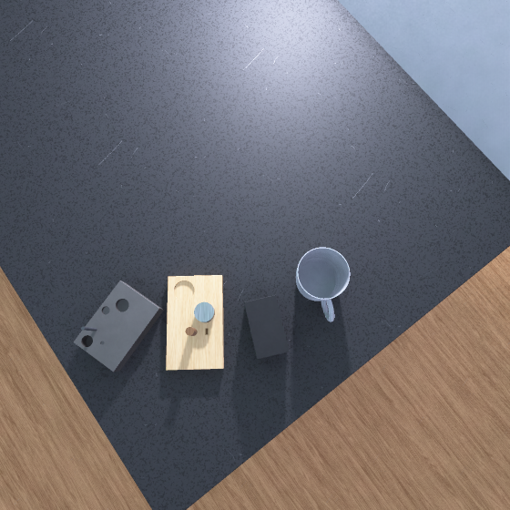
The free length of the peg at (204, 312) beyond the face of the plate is 21 mm.
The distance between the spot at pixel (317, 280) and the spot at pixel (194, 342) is 277 mm.
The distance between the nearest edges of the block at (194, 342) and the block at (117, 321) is 11 mm.
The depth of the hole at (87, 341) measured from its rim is 23 mm.
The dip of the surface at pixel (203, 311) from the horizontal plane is 0°.
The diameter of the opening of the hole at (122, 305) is 26 mm.
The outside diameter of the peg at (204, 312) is 38 mm.
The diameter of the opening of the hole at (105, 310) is 16 mm.
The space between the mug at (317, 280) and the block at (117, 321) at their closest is 269 mm.
